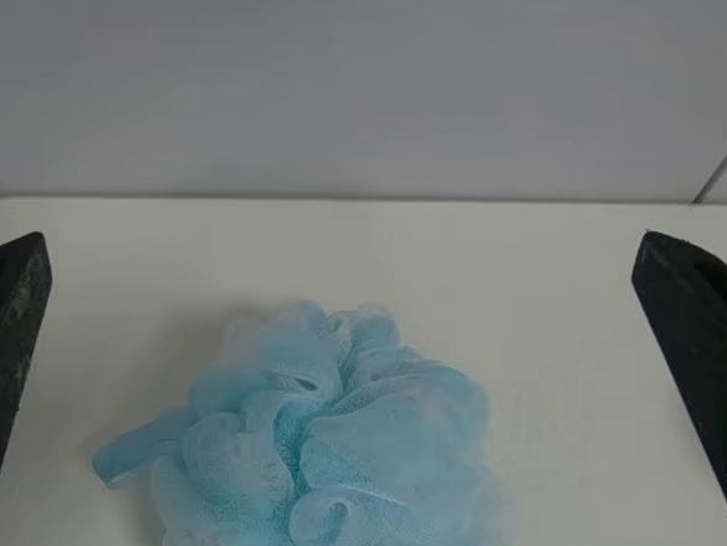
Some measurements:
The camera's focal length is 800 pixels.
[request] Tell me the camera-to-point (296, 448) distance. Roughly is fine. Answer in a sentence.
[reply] It's about 29cm away.
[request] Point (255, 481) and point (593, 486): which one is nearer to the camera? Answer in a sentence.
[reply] That's point (255, 481).
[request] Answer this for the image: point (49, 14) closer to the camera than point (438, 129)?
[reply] yes
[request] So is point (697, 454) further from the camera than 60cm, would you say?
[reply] no
